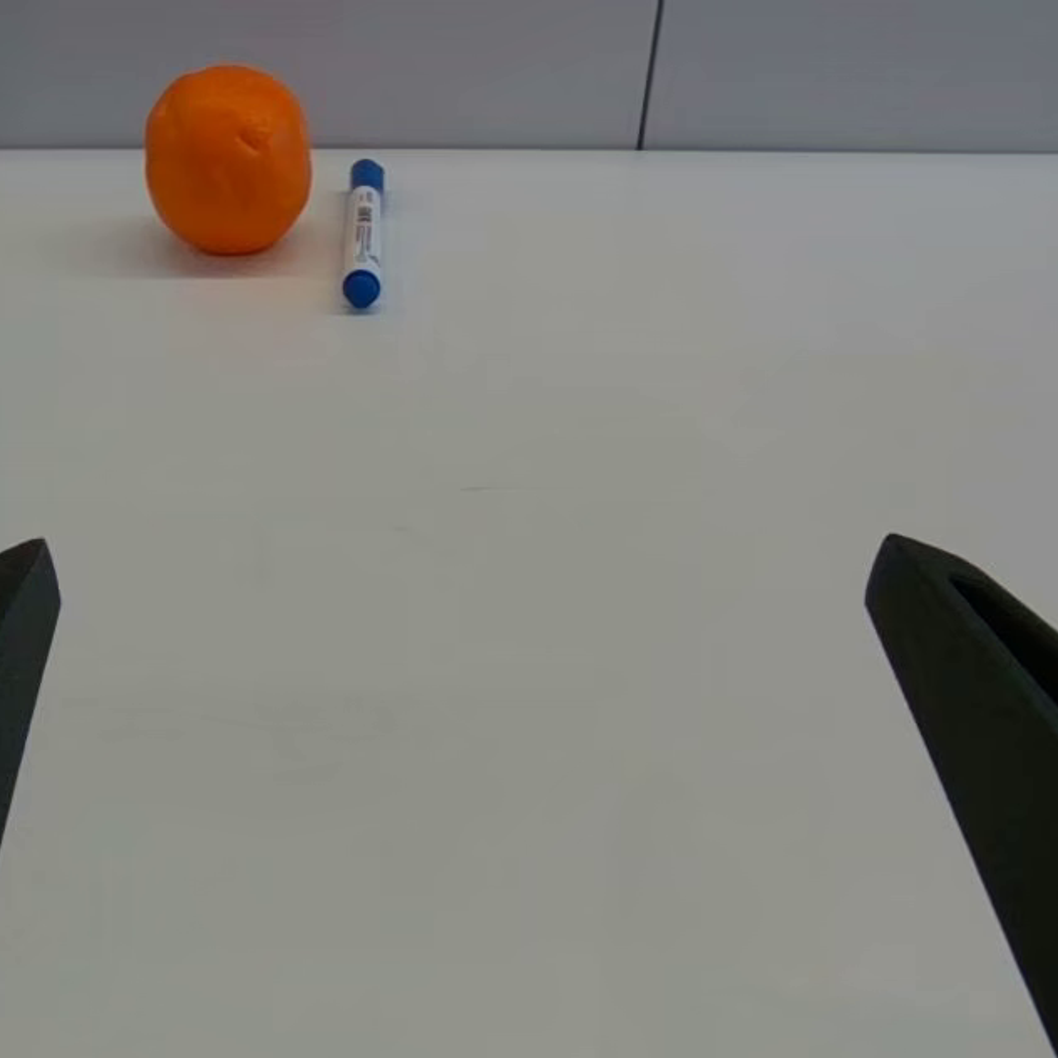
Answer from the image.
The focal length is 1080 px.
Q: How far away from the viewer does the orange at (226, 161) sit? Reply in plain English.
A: It's about 453 mm away.
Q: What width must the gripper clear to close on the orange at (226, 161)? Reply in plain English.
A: The orange at (226, 161): about 70 mm.
